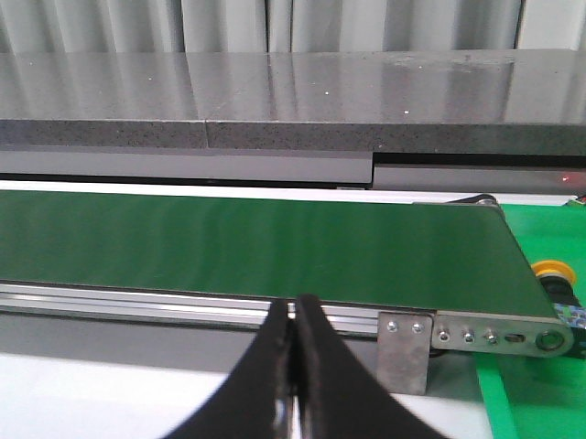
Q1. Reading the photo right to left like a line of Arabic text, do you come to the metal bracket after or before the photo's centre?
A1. Before

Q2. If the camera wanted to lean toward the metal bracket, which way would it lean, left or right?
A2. Right

